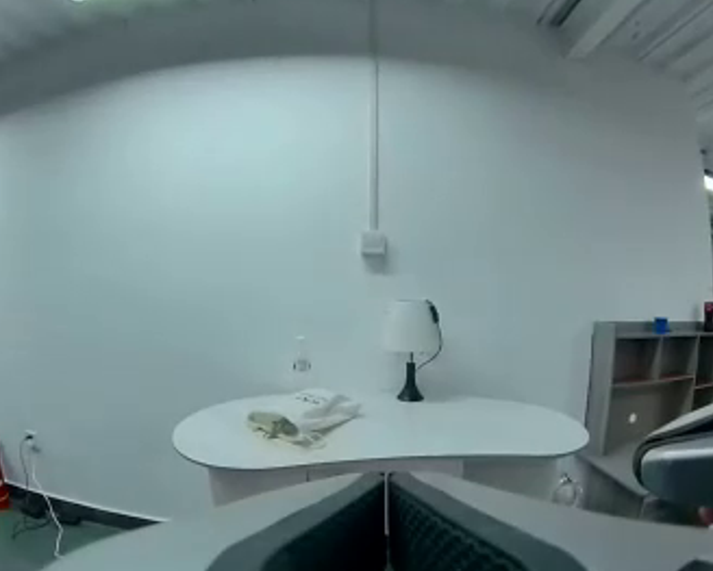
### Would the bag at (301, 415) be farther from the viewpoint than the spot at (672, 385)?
no

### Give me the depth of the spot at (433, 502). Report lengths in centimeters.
about 8 cm

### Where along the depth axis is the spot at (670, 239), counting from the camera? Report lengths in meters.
about 1.30 m

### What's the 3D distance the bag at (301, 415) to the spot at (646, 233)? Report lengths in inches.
about 71 in

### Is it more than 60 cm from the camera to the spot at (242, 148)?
yes

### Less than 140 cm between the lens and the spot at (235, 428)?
yes

